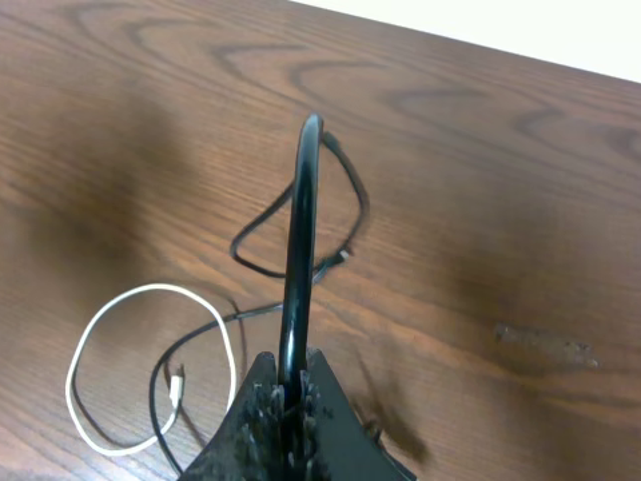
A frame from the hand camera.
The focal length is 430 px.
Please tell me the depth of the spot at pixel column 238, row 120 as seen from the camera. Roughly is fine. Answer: roughly 18 in
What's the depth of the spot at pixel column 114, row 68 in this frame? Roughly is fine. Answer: roughly 18 in
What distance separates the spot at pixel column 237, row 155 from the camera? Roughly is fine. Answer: roughly 17 in
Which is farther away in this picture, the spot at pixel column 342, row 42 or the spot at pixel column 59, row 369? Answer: the spot at pixel column 342, row 42
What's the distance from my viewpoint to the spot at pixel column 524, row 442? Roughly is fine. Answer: roughly 14 in
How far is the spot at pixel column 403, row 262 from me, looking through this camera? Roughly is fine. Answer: roughly 16 in
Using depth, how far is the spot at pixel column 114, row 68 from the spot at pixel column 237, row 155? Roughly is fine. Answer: roughly 7 in
